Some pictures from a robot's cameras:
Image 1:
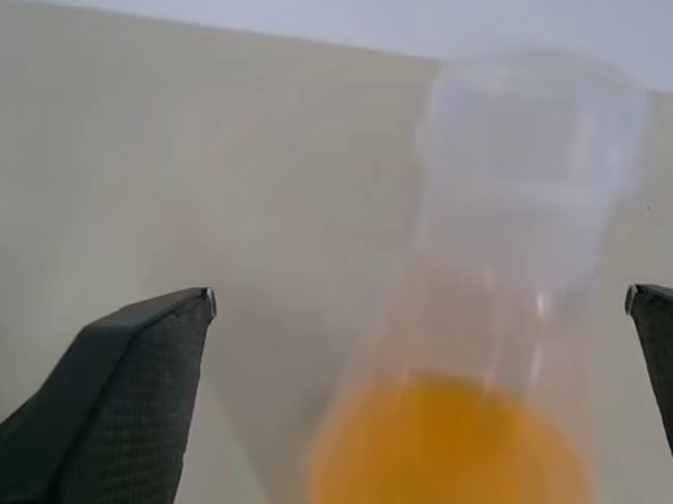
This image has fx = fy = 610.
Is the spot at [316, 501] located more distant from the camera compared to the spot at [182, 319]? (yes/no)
yes
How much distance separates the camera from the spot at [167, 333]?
In this image, the depth of the spot at [167, 333] is roughly 0.08 meters.
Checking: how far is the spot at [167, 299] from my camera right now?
In camera coordinates, the spot at [167, 299] has a depth of 0.09 meters.
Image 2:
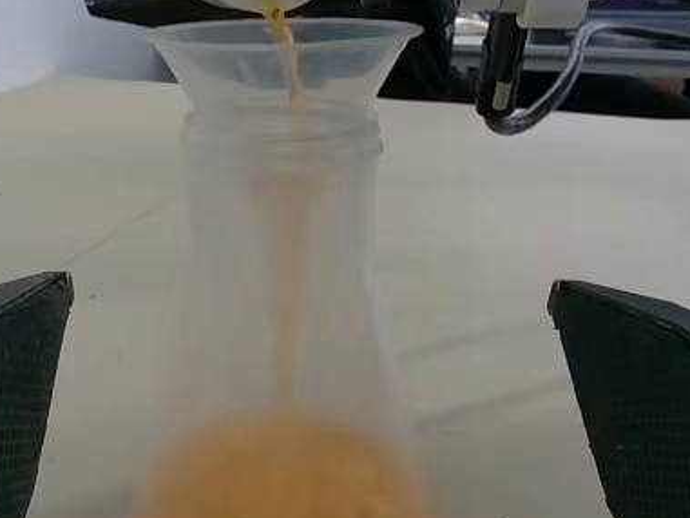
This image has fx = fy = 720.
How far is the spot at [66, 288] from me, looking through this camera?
Looking through the camera, the spot at [66, 288] is about 0.10 meters away.
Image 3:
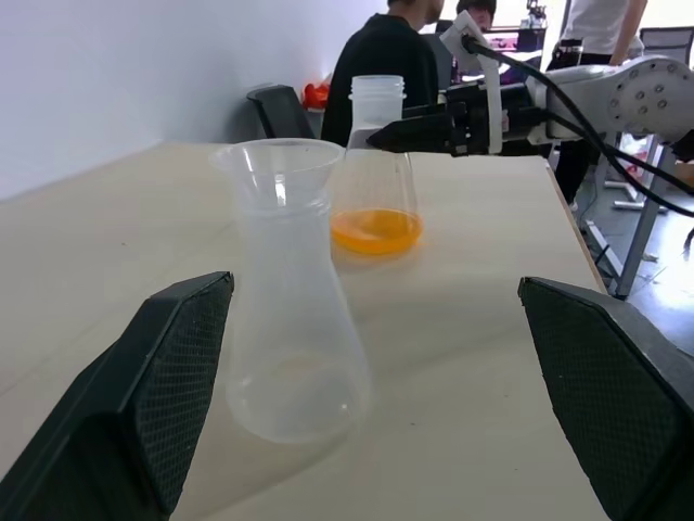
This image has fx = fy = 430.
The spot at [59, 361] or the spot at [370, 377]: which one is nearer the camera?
Measured from the camera, the closer of the spot at [59, 361] and the spot at [370, 377] is the spot at [370, 377].
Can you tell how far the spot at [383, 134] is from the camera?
Along the camera's viewing axis, the spot at [383, 134] is 0.35 meters out.
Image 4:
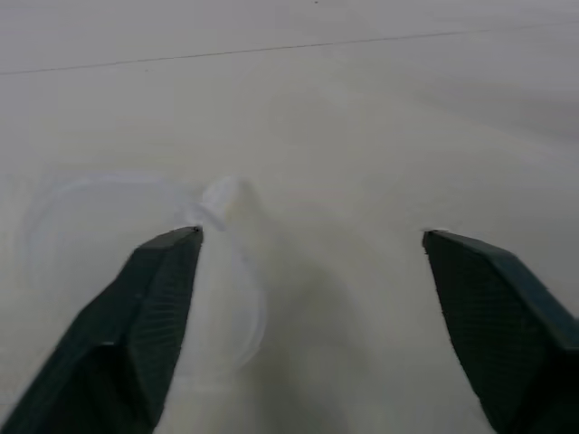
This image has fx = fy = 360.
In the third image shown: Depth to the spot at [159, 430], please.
The range from the camera to the spot at [159, 430] is 0.06 meters.
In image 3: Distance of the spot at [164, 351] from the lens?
The estimated depth of the spot at [164, 351] from the camera is 0.06 meters.
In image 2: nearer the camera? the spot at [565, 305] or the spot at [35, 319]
From the camera's viewpoint, the closer of the spot at [565, 305] and the spot at [35, 319] is the spot at [35, 319].
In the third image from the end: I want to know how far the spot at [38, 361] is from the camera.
The camera is separated from the spot at [38, 361] by 0.08 meters.
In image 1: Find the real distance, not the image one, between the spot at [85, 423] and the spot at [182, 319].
A straight line from the spot at [85, 423] to the spot at [182, 319] would be 0.03 meters long.
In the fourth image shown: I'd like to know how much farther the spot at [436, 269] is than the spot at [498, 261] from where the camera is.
The additional distance from the camera to the spot at [436, 269], beyond the spot at [498, 261], is 0.02 meters.
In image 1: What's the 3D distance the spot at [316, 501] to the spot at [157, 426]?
The estimated distance from the spot at [157, 426] to the spot at [316, 501] is 0.13 meters.
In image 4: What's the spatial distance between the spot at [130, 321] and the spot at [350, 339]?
Between the spot at [130, 321] and the spot at [350, 339], the distance is 0.08 meters.
